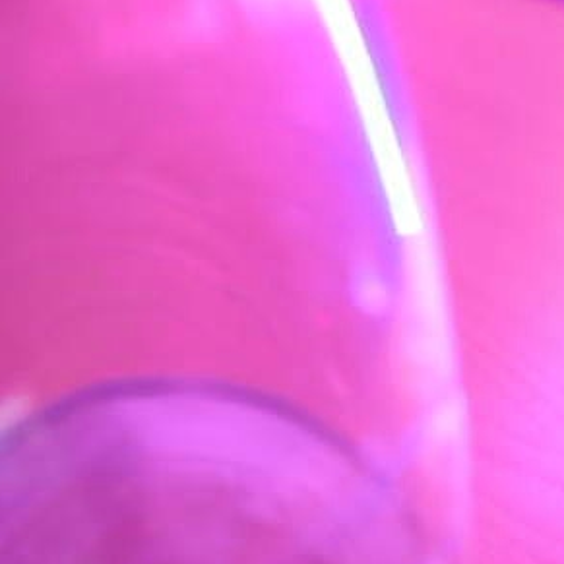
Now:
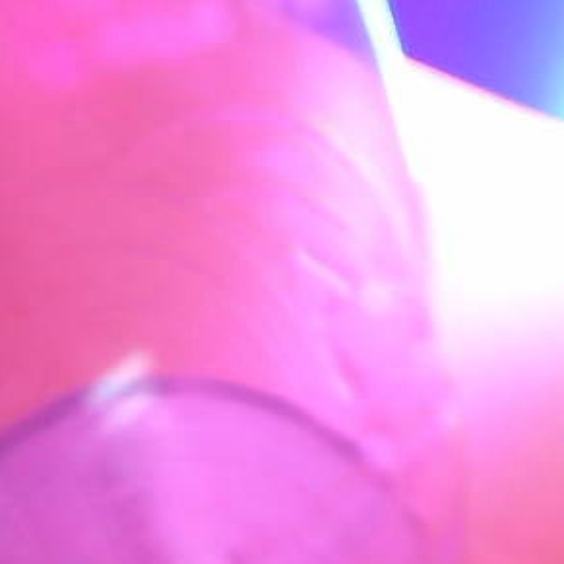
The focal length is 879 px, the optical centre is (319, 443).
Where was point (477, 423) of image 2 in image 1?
out of view
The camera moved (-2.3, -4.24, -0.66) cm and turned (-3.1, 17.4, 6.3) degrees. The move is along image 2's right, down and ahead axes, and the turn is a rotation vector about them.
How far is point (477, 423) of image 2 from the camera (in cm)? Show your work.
Same point in image 1: out of view, so can't triangulate
Depth by eye ≈ 38.5 cm
